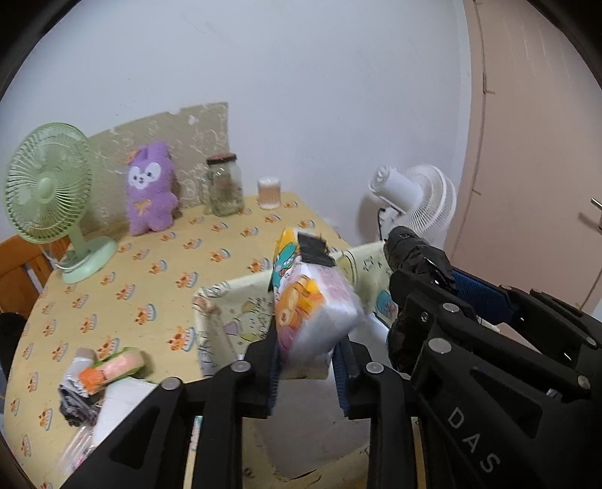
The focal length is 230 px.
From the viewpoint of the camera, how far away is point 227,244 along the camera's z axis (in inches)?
16.07

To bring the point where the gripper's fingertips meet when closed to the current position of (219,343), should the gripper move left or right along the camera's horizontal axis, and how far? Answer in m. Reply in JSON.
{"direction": "left", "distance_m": 0.060}

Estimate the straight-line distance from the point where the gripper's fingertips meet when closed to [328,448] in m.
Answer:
0.116

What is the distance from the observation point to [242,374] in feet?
0.237

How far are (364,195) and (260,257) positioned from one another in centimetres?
55.6

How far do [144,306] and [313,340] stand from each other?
0.997ft

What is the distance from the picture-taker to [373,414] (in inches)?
2.57

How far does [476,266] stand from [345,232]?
28.37 inches

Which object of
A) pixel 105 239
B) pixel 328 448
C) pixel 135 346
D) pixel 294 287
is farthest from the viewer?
pixel 105 239

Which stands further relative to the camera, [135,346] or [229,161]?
[229,161]

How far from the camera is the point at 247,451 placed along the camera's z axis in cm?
14.1

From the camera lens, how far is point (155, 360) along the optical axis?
0.680 feet

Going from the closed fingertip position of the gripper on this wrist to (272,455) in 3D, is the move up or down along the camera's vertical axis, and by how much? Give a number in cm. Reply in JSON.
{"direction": "down", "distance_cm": 12.0}

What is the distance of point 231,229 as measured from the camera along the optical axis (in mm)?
457

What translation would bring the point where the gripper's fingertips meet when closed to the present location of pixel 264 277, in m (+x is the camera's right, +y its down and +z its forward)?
(-0.032, -0.024, 0.055)

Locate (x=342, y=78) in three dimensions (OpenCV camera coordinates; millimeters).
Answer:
(114, -551, 521)

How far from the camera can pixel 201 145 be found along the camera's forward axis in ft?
1.640

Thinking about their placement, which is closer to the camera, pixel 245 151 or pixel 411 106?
pixel 245 151

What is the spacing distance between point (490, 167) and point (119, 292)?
130.1 cm

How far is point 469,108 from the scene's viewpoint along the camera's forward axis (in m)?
0.675

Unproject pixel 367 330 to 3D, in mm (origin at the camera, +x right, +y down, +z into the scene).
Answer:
(72, 75, 246)

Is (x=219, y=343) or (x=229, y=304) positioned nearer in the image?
(x=219, y=343)

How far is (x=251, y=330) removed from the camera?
0.676 ft

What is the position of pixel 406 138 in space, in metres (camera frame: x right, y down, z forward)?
(0.382, -0.464, 0.712)

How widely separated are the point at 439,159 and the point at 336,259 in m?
0.956

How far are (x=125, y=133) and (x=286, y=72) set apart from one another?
17.69 inches

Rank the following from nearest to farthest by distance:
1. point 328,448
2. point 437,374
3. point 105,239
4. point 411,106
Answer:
point 437,374 → point 328,448 → point 105,239 → point 411,106
